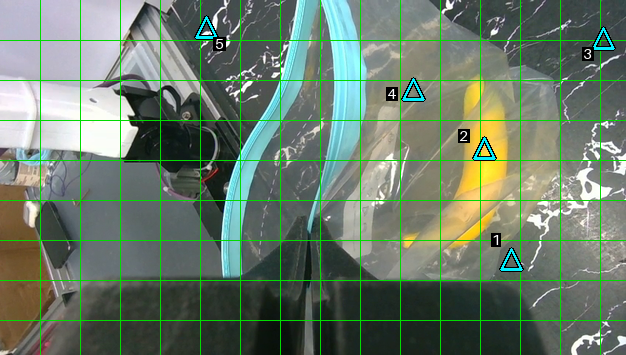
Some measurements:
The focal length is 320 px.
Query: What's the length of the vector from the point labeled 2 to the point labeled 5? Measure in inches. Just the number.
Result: 17.9
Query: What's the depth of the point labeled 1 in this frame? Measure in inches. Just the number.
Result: 11.8
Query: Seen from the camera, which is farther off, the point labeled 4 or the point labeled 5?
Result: point labeled 5
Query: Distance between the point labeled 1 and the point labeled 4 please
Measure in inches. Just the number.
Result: 7.4
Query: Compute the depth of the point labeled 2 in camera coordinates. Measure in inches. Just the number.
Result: 11.4
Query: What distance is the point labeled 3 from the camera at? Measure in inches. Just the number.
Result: 10.9
